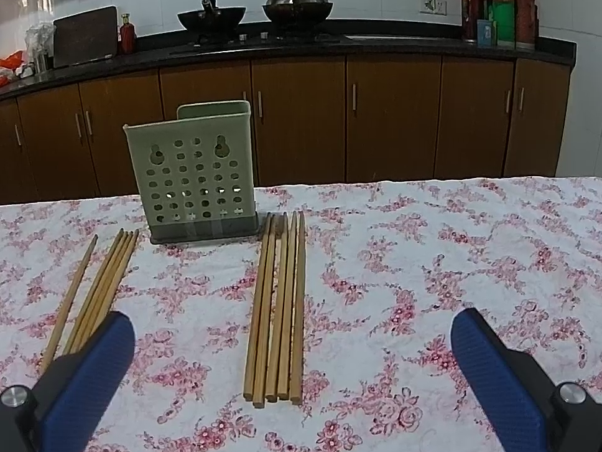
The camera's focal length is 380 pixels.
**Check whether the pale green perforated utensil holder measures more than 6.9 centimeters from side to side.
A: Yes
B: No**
A: Yes

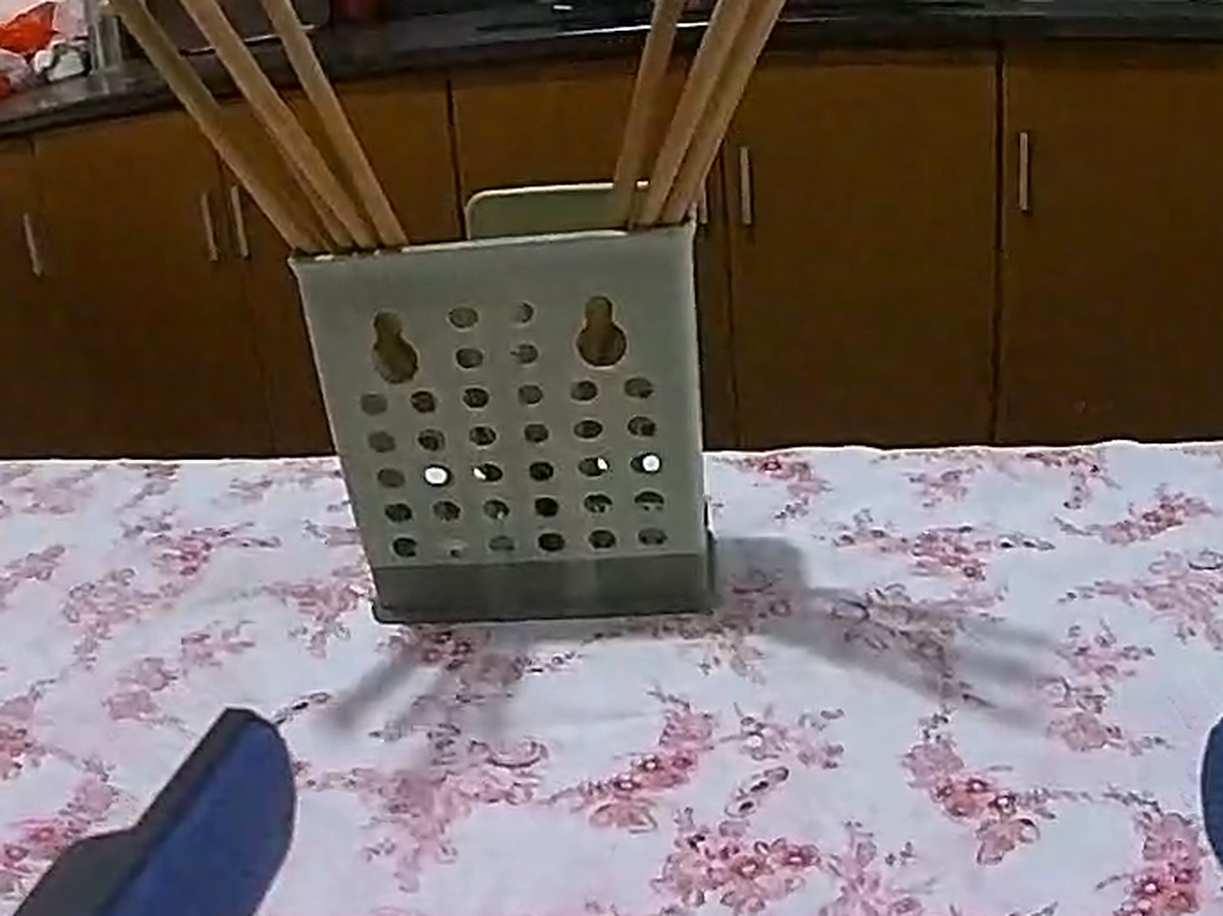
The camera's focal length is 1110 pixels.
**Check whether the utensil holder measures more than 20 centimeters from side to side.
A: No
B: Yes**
A: No

